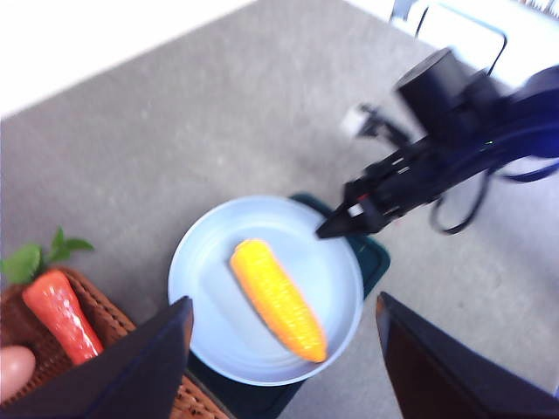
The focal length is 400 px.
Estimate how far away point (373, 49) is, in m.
0.831
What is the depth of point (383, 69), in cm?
79.1
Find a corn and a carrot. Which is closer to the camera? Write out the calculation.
Corn: at (277, 299), depth ≈ 41.8 cm
Carrot: at (62, 314), depth ≈ 36.5 cm
Compare the depths: 36.5 < 41.8
Closer to the camera: carrot
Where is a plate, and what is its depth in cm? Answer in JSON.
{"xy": [210, 288], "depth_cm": 46.1}
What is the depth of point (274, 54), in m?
0.778
